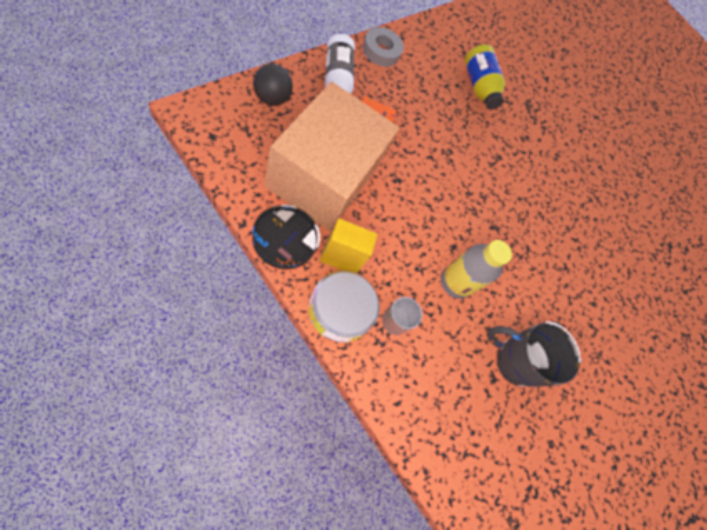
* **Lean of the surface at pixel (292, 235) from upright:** 90 deg
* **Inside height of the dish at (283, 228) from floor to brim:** 1.2 cm
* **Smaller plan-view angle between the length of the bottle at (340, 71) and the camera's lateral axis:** 89 deg
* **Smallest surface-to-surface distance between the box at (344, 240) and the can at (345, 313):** 1.0 cm
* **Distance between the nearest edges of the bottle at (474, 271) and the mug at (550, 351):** 5.2 cm
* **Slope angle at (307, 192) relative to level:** 90 deg
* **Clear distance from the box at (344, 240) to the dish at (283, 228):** 0.8 cm
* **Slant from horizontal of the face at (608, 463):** 0 deg
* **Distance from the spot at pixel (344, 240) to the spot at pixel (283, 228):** 10.3 cm
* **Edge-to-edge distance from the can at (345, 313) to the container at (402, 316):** 1.2 cm
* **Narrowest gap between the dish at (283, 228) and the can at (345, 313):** 3.2 cm
